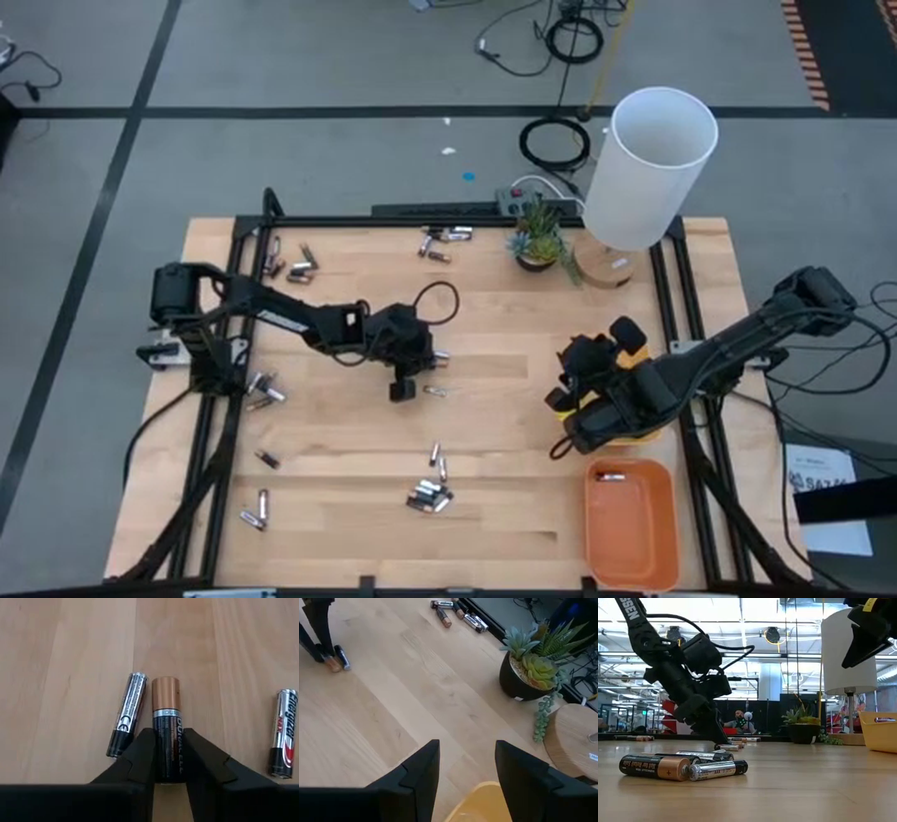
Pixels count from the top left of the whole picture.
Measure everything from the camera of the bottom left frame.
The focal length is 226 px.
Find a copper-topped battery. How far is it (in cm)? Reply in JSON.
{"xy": [166, 722], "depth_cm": 9.6}
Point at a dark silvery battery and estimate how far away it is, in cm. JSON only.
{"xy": [127, 713], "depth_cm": 9.8}
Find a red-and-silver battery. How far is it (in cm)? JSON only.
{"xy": [284, 733], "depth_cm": 9.7}
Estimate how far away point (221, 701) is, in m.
0.108
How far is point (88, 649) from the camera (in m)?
0.115
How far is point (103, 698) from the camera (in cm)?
10.7
